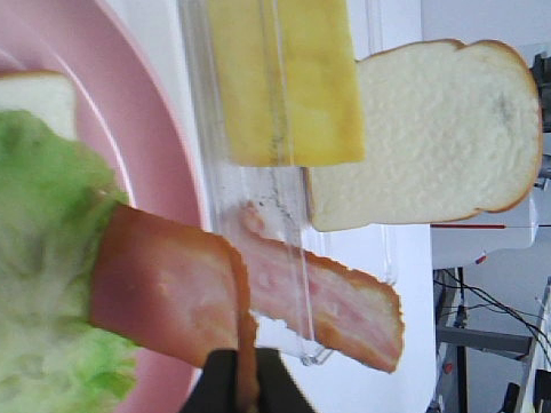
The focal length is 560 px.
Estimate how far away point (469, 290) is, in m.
3.447
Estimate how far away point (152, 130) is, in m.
0.207
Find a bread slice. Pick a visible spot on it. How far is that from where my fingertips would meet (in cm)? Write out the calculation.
Where the fingertips would meet: pixel (238, 388), depth ~ 12.1 cm
Bread slice: pixel (453, 110), depth ~ 31.5 cm
Ahead = object depth - fingertip depth = 31.5 - 12.1 = 19.4 cm
Right of the fingertips ~ 11.9 cm
Down from the fingertips ~ -10.4 cm
Straight-line distance = sqrt(ahead**2 + right**2 + down**2) = sqrt(19.4**2 + 11.9**2 + (-10.4)**2) = 25.0 cm
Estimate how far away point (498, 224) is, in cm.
173.6
